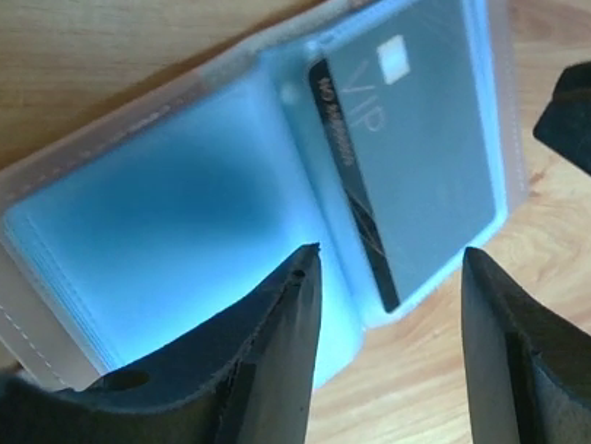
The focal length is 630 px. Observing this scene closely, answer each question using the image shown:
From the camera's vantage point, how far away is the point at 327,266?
17.2 cm

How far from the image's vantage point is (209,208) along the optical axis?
0.480ft

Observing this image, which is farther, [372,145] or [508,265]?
[508,265]

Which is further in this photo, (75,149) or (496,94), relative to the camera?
(496,94)

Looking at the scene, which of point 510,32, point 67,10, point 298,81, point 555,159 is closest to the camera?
point 67,10

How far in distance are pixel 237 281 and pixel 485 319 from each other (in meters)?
0.070

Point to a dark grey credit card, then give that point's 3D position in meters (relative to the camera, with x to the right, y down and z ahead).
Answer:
(422, 151), at (0.036, -0.020, 0.177)

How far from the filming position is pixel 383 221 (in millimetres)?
178

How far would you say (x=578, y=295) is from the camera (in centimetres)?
30.4

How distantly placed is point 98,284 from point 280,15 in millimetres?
72

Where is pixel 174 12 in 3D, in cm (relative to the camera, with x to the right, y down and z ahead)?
(-2.4, -4.3, 13.3)

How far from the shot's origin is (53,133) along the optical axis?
0.129 meters

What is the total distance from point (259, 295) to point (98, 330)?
0.161 feet

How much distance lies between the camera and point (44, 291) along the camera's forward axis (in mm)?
140

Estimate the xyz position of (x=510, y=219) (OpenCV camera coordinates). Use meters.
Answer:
(0.085, -0.001, 0.240)

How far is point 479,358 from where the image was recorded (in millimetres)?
112

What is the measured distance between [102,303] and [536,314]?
0.090m

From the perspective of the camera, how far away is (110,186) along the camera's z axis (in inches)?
5.22
